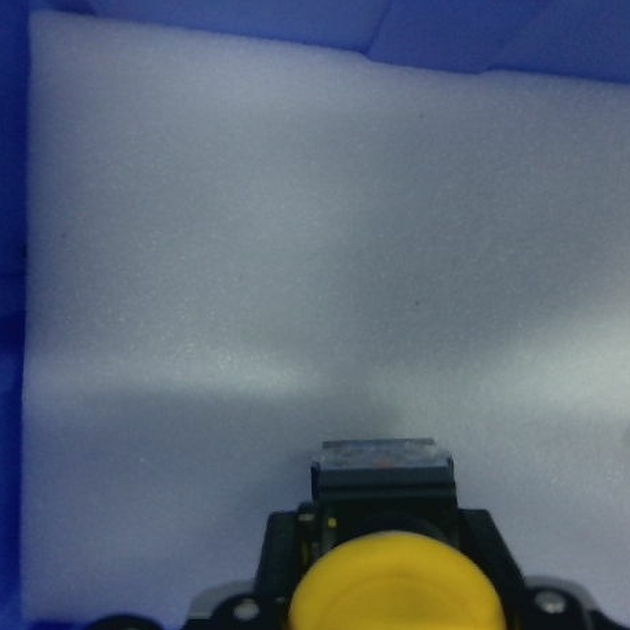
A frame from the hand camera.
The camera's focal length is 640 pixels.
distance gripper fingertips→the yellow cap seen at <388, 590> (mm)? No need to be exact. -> 45 mm.
